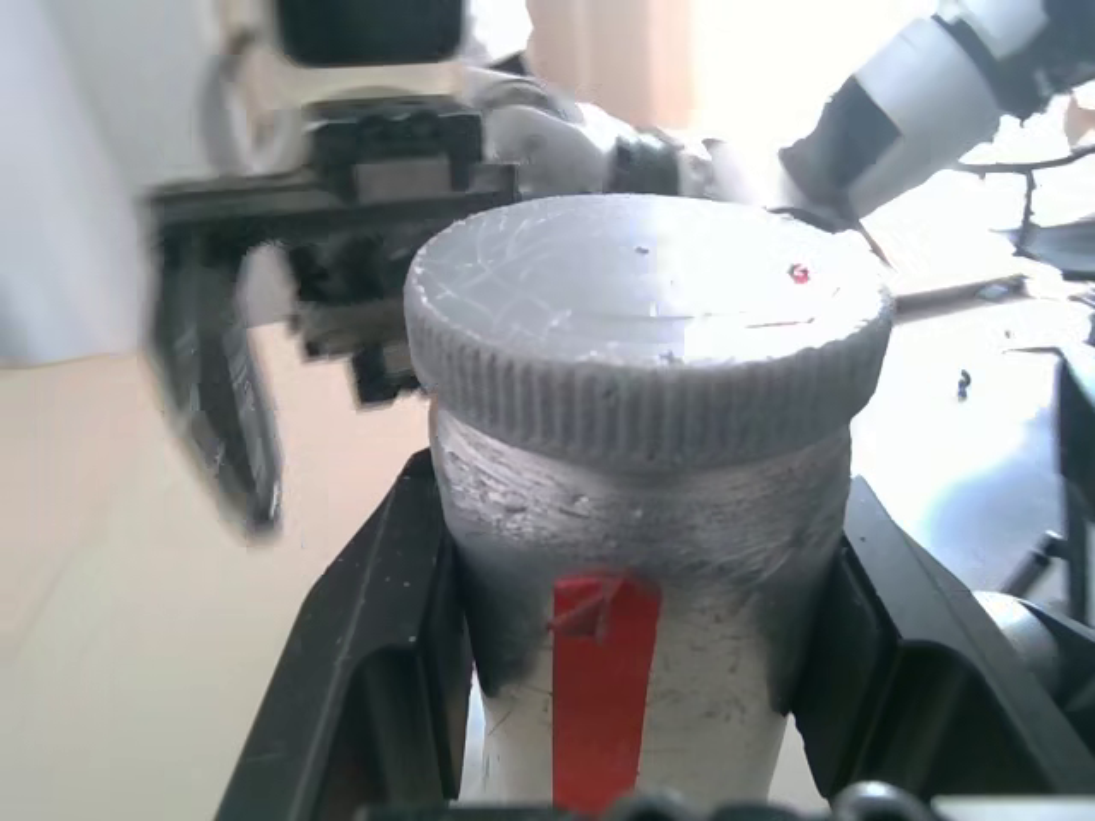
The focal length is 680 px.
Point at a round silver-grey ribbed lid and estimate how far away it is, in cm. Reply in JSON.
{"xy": [625, 332], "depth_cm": 5.6}
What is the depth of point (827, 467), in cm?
6.2
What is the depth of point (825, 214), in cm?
31.3
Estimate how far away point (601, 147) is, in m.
0.270
